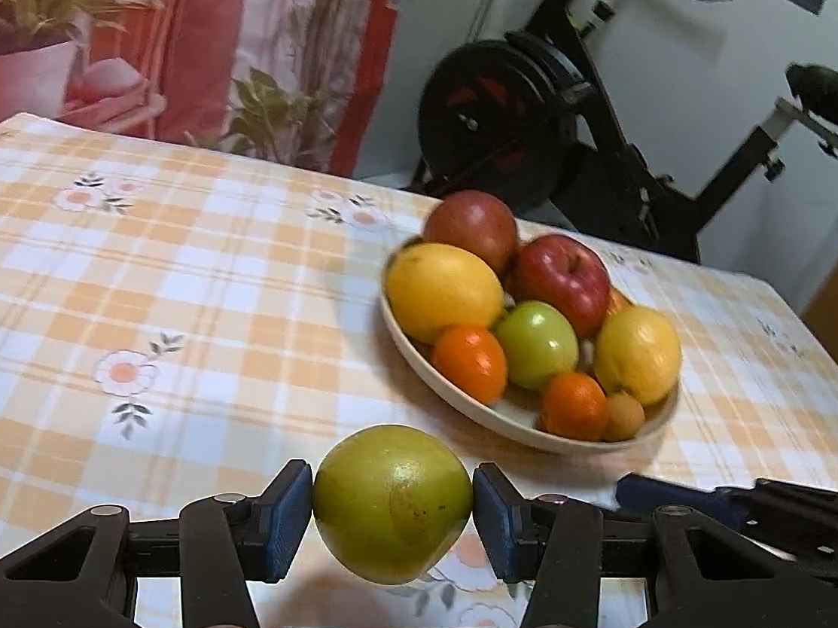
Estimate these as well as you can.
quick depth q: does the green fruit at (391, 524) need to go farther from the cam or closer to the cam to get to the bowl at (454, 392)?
farther
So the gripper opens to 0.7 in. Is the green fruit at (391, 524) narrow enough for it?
no
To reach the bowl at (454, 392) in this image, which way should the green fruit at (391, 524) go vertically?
up
